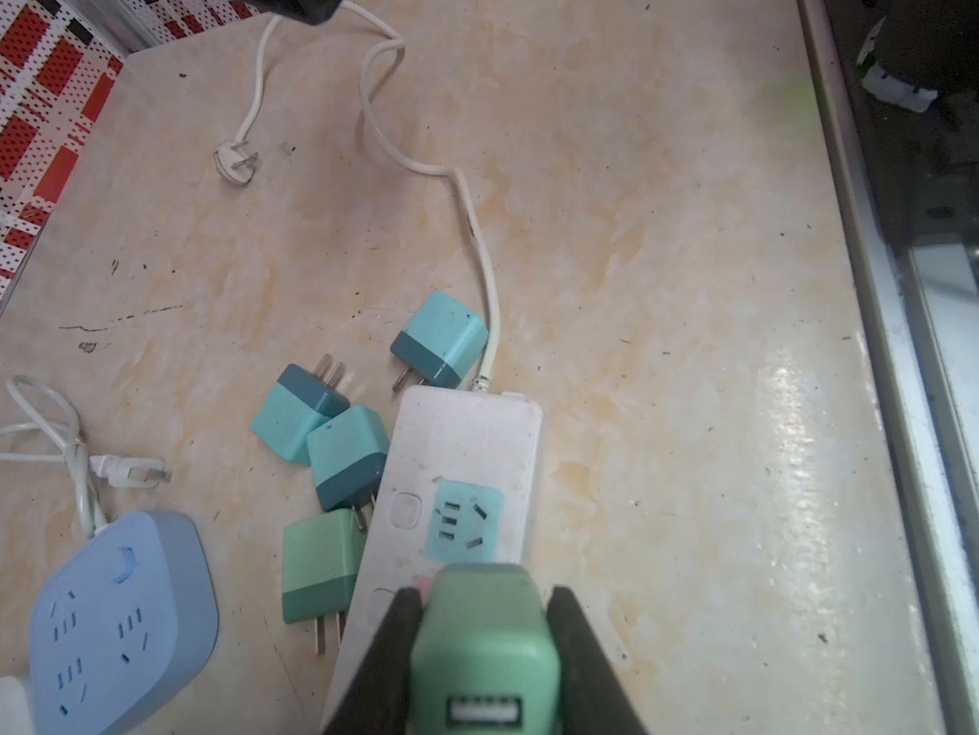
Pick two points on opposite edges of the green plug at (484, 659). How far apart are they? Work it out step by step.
True span ~ 2.4 cm
Edge pixels: (410, 657), (559, 661)
Apparent span = sqrt((559 - 410)**2 + (661 - 657)**2) = 149 px
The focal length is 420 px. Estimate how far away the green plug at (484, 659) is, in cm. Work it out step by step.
Depth = focal length * true span / apparent span = 420 * 2.4 / 149 = 6.8 cm
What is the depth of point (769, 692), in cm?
17.3
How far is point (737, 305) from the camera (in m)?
0.226
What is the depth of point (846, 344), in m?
0.206
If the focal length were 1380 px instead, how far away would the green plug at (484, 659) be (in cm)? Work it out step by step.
Depth = focal length * true span / apparent span = 1380 * 2.4 / 149 = 22.2 cm
